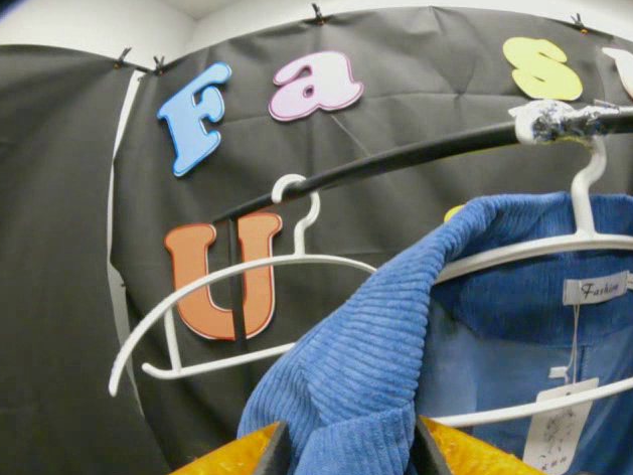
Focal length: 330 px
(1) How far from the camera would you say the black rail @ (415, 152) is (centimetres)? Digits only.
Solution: 19.6
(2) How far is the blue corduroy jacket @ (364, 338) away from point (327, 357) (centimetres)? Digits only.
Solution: 1.7
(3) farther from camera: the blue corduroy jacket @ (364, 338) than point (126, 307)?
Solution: no
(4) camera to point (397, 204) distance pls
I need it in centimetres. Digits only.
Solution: 56.3
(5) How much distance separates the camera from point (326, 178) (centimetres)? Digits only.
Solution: 26.1
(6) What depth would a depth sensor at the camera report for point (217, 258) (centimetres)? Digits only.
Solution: 66.6
